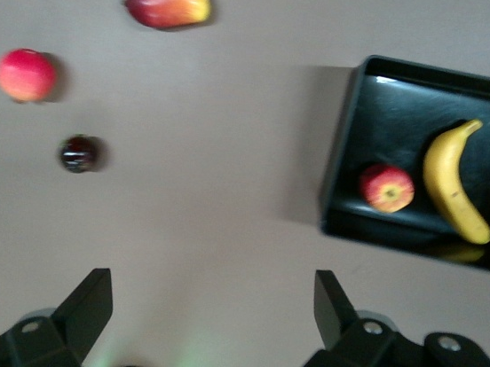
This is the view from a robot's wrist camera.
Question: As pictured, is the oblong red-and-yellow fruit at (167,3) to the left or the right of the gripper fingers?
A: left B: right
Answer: A: left

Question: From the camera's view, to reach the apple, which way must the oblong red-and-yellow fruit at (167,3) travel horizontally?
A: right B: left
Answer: A: right

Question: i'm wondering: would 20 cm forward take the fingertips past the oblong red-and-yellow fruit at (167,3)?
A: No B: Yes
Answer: A: No

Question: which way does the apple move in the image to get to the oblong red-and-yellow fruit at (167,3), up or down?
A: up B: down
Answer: A: up

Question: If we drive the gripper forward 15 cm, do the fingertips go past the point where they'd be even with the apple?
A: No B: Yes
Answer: A: No

